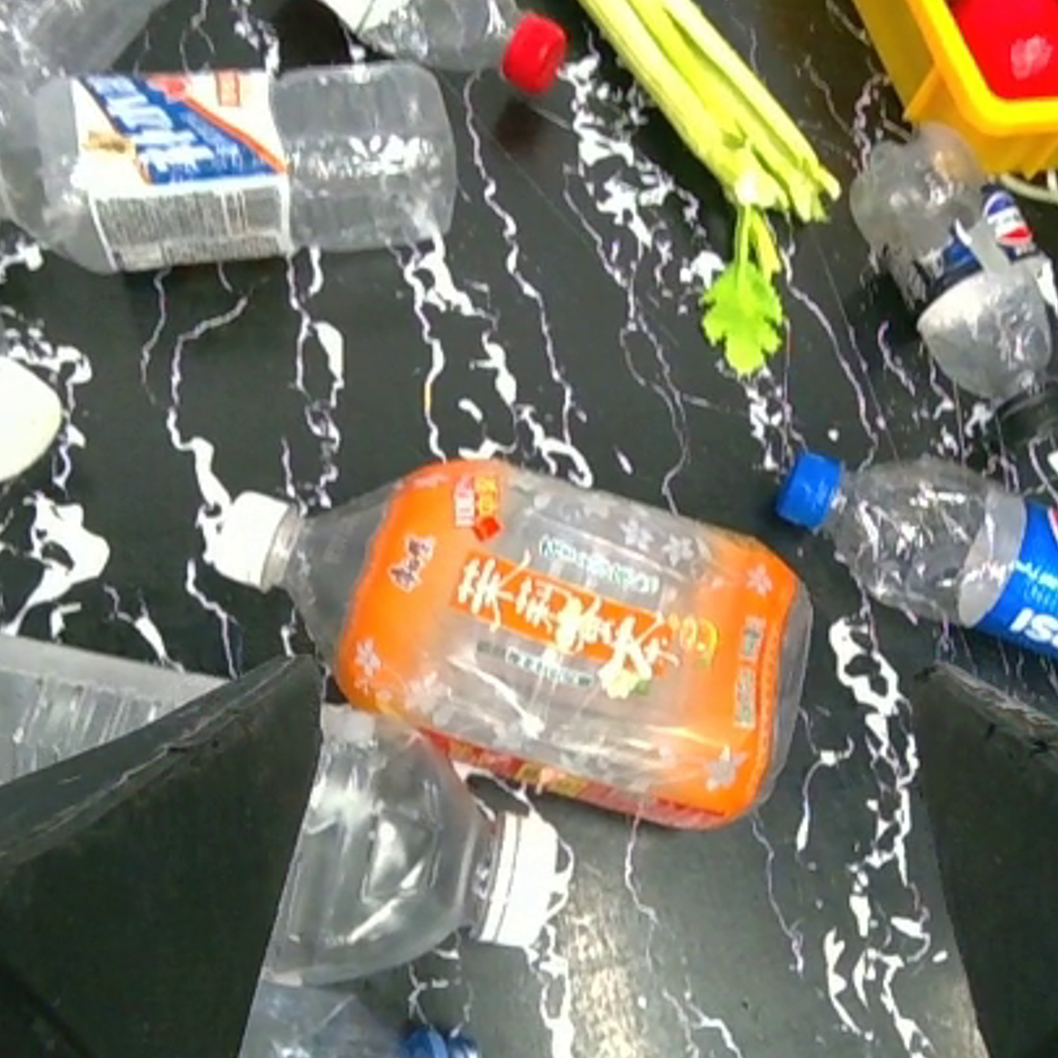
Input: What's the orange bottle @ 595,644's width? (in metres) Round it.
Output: 0.10 m
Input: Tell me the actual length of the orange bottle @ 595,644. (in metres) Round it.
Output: 0.20 m
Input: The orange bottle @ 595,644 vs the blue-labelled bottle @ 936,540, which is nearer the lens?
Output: the orange bottle
